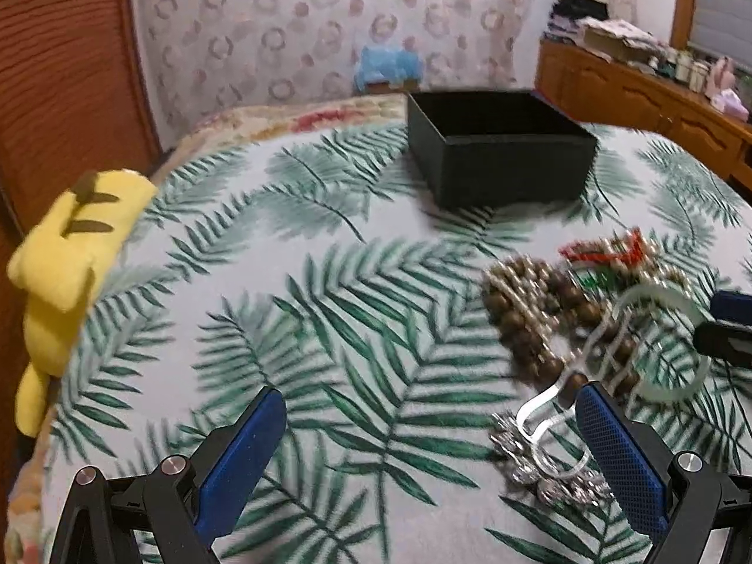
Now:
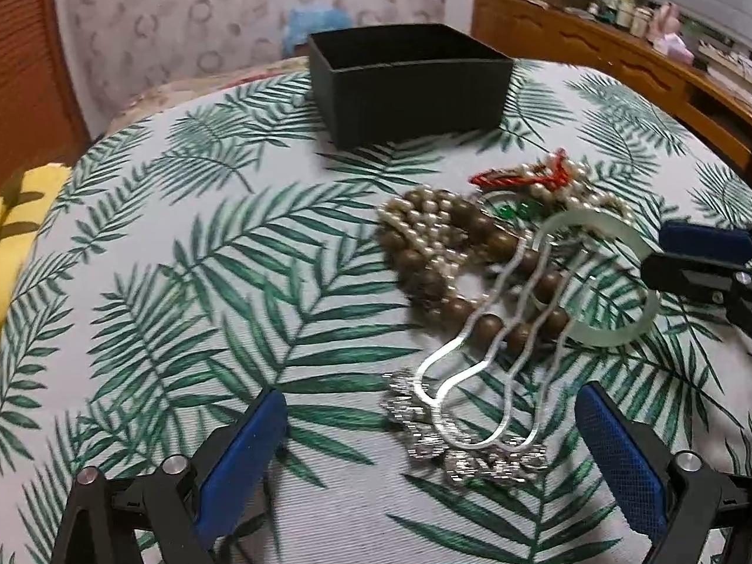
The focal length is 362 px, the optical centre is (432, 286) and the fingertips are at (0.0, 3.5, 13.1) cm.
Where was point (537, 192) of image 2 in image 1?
[617, 267]
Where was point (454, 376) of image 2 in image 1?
[546, 420]
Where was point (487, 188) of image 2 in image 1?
[575, 261]
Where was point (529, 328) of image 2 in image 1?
[607, 385]
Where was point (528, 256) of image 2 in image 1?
[610, 325]
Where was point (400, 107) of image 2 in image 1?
[500, 178]
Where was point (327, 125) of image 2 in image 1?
[429, 184]
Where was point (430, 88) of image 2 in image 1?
[527, 164]
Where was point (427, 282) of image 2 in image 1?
[528, 340]
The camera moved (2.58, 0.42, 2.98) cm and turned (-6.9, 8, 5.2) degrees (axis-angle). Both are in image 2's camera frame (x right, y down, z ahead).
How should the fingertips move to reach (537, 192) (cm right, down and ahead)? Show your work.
In image 1: (617, 267)
Lens distortion: too large to triangulate
Estimated depth ≈ 17.6 cm
Right of the camera ≈ 5.4 cm
Down from the camera ≈ -4.8 cm
Offset = (right, down, depth) − fingertips = (5.4, -4.8, 17.6) − (0.0, 3.5, 13.1) = (5.4, -8.3, 4.5) cm
Would closing now pinch that exact spot? no
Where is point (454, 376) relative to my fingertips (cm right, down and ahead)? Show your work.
In image 1: (546, 420)
Lens distortion: too large to triangulate
Estimated depth ≈ 13.3 cm
Right of the camera = (x − centre x) × depth ÷ focal length = (454 − 432) × 13.3 ÷ 362 = 0.8 cm
Down from the camera = (y − centre y) × depth ÷ focal length = (376 − 286) × 13.3 ÷ 362 = 3.3 cm
Offset = (right, down, depth) − fingertips = (0.8, 3.3, 13.3) − (0.0, 3.5, 13.1) = (0.8, -0.2, 0.2) cm
Would closing now pinch that exact spot? yes
